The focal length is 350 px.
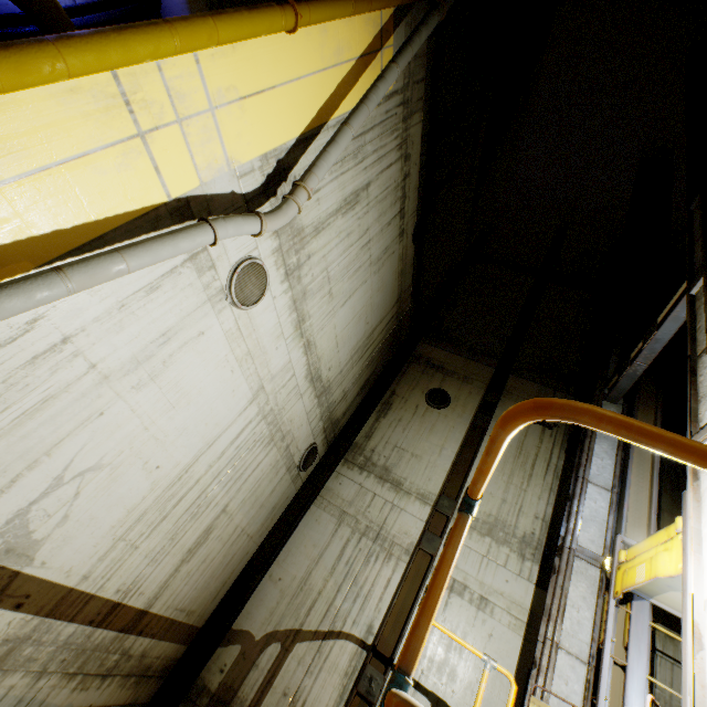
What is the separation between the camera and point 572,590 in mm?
5918

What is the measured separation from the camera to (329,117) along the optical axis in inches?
226

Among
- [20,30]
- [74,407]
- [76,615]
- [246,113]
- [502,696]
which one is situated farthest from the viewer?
[502,696]

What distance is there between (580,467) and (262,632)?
779 cm

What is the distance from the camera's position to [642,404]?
8.15 metres

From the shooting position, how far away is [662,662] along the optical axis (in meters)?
7.13

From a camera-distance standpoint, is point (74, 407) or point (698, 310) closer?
point (74, 407)

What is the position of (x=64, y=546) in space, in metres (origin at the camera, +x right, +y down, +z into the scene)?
(-3.53, 2.36, 4.32)

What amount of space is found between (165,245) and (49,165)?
102cm

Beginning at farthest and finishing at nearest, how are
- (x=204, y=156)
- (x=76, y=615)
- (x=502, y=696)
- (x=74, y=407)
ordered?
1. (x=502, y=696)
2. (x=76, y=615)
3. (x=204, y=156)
4. (x=74, y=407)

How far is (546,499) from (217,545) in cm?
821

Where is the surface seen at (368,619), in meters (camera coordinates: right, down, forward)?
(0.33, 5.95, 7.92)

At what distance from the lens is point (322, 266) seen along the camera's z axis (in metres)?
7.02

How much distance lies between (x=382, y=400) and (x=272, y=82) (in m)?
9.19

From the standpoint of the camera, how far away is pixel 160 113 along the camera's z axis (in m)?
3.58

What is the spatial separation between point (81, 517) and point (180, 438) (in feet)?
4.73

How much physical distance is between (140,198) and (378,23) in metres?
5.25

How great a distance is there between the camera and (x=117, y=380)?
417cm

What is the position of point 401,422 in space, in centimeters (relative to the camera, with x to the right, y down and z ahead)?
(154, 221, 1131)

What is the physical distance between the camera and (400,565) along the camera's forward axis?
860 cm

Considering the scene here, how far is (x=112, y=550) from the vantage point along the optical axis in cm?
497

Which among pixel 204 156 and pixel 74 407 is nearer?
pixel 74 407

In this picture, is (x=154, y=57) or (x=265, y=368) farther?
(x=265, y=368)
